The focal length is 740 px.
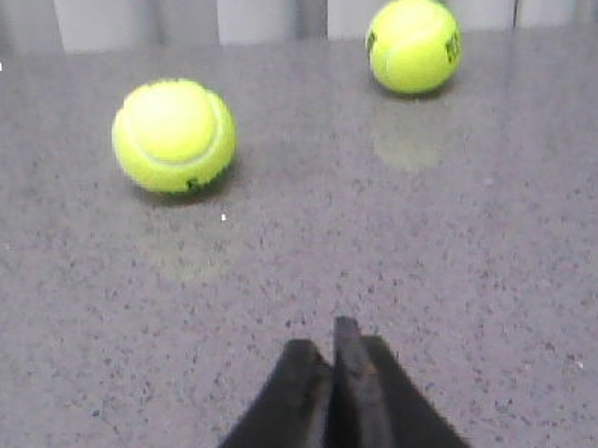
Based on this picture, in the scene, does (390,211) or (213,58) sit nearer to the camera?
(390,211)

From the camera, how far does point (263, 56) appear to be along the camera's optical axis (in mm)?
616

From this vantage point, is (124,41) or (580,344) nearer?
(580,344)

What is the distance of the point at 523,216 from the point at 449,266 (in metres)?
0.062

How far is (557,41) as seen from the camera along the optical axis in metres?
0.600

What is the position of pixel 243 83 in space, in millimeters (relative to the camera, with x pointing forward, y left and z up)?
(570, 42, 108)

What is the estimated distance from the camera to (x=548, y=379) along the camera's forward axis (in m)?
0.299

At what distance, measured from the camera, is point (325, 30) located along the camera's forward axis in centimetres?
65.1

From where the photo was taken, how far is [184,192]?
17.30 inches

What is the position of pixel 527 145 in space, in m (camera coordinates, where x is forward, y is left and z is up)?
(0.459, -0.143, 0.049)

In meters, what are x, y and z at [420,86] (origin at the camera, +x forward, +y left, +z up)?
(0.517, -0.085, 0.097)

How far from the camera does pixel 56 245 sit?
1.325 ft

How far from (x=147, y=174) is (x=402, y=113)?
190 millimetres

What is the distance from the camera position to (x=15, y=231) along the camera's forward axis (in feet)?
1.371

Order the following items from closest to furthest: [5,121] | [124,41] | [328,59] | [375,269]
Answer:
[375,269]
[5,121]
[328,59]
[124,41]

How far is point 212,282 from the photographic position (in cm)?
36.7

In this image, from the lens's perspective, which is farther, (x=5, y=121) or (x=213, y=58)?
(x=213, y=58)

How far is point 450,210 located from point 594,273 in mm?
85

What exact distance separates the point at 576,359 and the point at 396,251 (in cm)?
10.5

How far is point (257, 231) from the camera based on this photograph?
40.1cm

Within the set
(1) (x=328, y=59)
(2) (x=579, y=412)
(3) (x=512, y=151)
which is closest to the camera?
(2) (x=579, y=412)

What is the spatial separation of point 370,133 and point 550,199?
0.131 meters

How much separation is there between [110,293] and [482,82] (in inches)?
12.59
